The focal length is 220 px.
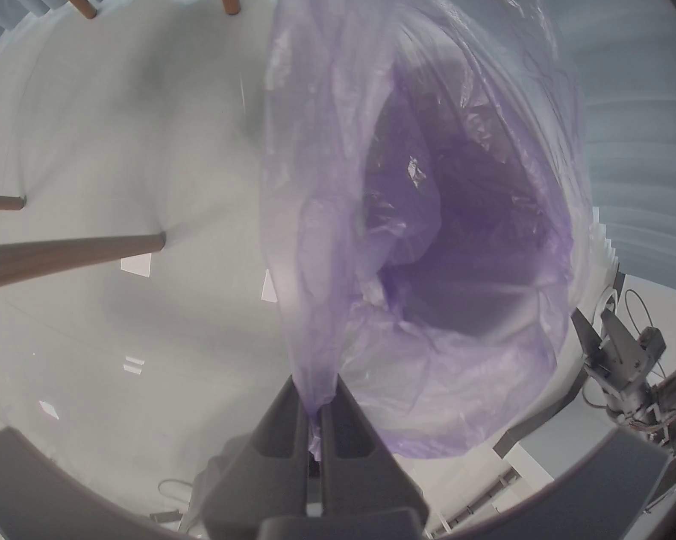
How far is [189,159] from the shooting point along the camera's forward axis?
0.257 m

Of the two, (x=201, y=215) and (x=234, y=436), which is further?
(x=234, y=436)

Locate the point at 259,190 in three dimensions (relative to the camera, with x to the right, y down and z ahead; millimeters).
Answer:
(-115, -118, 302)

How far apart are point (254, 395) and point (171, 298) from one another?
9.50 inches

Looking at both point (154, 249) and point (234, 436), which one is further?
point (234, 436)

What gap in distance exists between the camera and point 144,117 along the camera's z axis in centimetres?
21.3

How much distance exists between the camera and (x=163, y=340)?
1.004ft

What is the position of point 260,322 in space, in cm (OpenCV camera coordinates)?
(-12.8, 8.9, 34.9)

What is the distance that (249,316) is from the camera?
0.342 meters

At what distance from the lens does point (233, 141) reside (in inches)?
10.65

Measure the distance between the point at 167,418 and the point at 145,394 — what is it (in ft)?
0.253

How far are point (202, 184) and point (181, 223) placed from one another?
0.067 metres

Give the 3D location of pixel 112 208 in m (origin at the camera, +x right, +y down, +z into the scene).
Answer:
(-0.352, -0.094, 0.232)

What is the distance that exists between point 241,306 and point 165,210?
0.635ft

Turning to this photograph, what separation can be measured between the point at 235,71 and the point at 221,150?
135 millimetres

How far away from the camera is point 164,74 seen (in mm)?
201

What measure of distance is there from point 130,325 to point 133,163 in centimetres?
27.5

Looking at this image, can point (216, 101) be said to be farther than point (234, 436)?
No

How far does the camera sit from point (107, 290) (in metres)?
0.256

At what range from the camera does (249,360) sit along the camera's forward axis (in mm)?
361

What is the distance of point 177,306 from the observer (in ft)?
0.992
